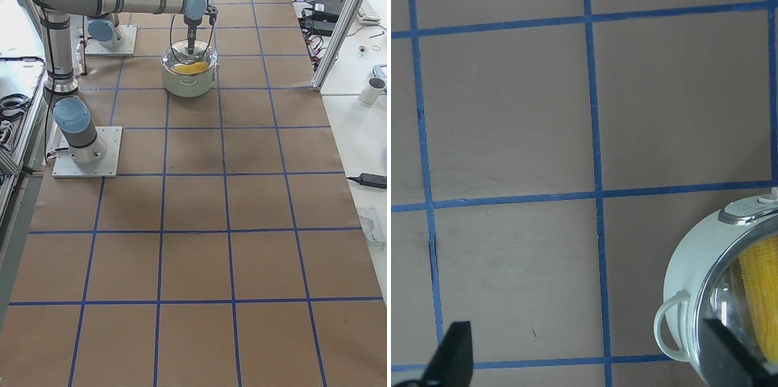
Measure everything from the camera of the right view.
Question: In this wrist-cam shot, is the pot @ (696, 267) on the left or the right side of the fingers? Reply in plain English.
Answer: To grasp the pot @ (696, 267), the jaws have to slide right.

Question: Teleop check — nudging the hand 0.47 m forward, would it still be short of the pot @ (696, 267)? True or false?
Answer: false

